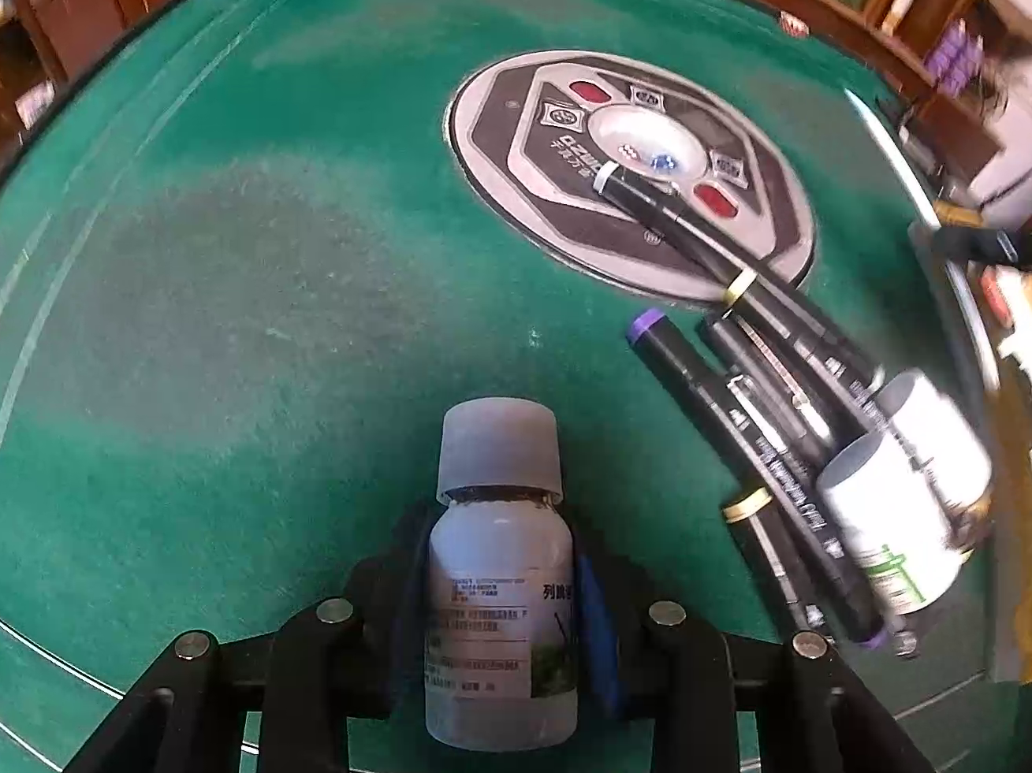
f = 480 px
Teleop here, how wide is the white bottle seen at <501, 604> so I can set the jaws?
About 3.0 cm
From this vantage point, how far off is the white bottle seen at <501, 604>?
About 8.5 cm
